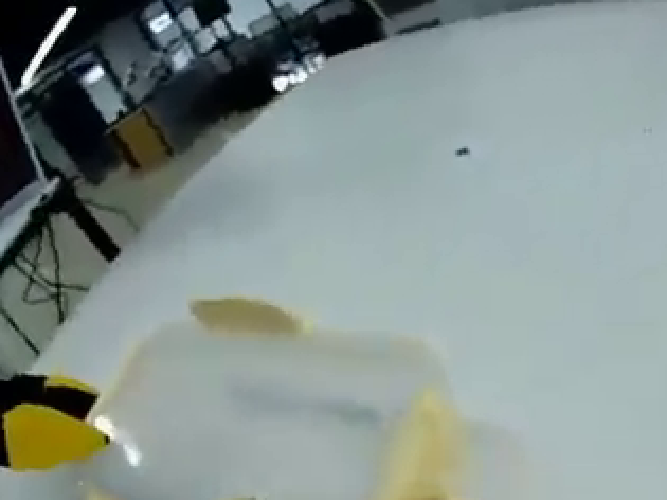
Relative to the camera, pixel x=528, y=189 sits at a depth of 12 inches.
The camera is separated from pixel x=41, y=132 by 167 inches.
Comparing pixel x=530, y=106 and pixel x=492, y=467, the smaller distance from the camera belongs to pixel x=492, y=467.
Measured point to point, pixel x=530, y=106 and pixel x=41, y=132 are 211 inches apart.
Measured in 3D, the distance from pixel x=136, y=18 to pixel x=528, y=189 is 223 inches.
